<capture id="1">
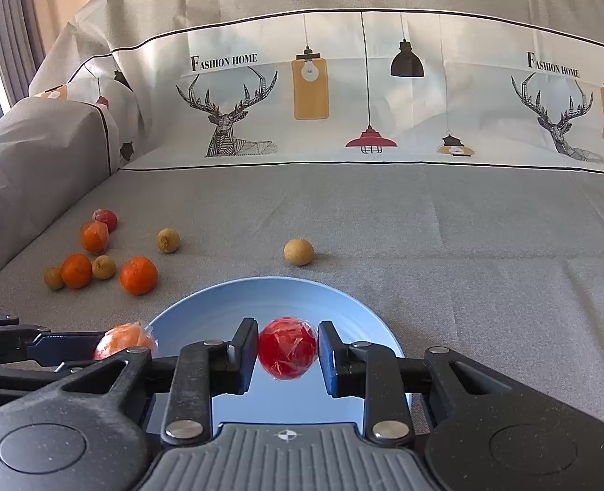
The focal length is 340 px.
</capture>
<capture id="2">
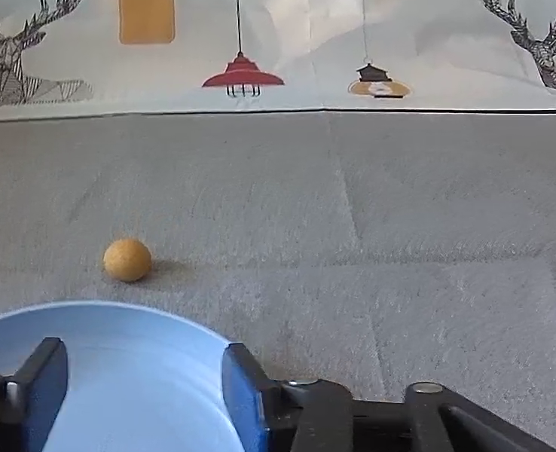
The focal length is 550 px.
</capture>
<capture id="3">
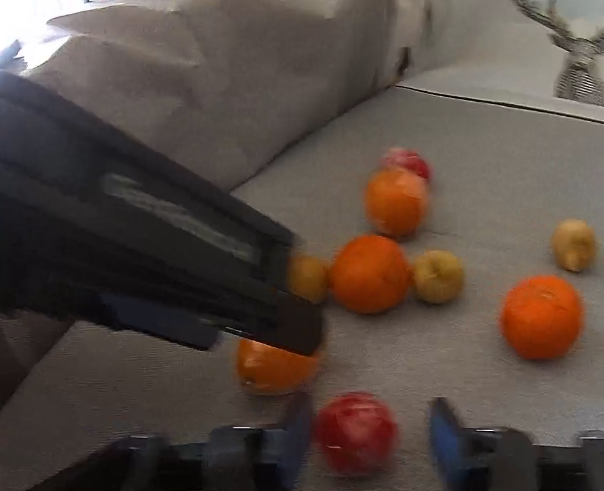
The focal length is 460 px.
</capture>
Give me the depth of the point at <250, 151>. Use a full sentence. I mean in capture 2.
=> The camera's distance to the point at <250, 151> comes out to 45.4 cm.
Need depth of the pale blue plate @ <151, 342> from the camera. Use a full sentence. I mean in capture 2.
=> The distance between the lens and the pale blue plate @ <151, 342> is 27.0 cm.
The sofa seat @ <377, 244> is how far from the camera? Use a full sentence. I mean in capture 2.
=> The image puts the sofa seat @ <377, 244> at a depth of 36.6 cm.
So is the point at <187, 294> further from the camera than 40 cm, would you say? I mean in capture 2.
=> no
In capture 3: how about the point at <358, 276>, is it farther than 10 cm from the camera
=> yes
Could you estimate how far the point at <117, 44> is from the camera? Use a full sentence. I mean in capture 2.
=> The depth of the point at <117, 44> is 56.7 cm.
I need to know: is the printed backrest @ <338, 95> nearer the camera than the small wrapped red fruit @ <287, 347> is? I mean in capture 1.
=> no
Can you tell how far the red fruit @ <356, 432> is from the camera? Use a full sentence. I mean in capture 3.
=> The estimated depth of the red fruit @ <356, 432> from the camera is 14.5 cm.
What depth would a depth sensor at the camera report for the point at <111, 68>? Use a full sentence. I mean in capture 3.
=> From where the picture was taken, the point at <111, 68> is about 22.7 cm away.
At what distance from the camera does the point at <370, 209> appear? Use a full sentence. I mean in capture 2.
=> The distance between the lens and the point at <370, 209> is 39.6 cm.
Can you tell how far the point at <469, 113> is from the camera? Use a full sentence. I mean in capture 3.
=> From the lens, the point at <469, 113> is about 39.3 cm away.
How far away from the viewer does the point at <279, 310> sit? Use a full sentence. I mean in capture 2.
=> The point at <279, 310> lies at roughly 31.7 cm from the camera.
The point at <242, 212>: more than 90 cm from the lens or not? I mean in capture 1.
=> no
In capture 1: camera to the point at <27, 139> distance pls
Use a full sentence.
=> The camera depth at the point at <27, 139> is 36.1 cm.
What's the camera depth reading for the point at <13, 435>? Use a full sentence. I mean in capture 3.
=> The point at <13, 435> has a depth from the camera of 20.6 cm.
